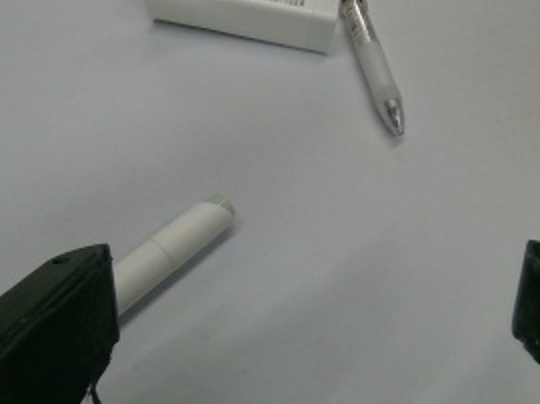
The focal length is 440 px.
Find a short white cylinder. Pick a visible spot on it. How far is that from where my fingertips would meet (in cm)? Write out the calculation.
Where the fingertips would meet: pixel (307, 263), depth: about 11.4 cm
Short white cylinder: pixel (177, 243), depth: about 13.4 cm
Ahead = object depth - fingertip depth = 13.4 - 11.4 = 2.0 cm
Right of the fingertips: about -3.8 cm
Down from the fingertips: about -0.5 cm
Total distance = sqrt(ahead^2 + right^2 + down^2) = sqrt(2.0^2 + (-3.8)^2 + (-0.5)^2) = 4.3 cm
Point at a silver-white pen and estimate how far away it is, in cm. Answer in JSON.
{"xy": [377, 75], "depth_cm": 19.6}
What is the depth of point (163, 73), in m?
0.19
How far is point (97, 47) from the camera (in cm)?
19.7
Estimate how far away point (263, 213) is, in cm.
15.7
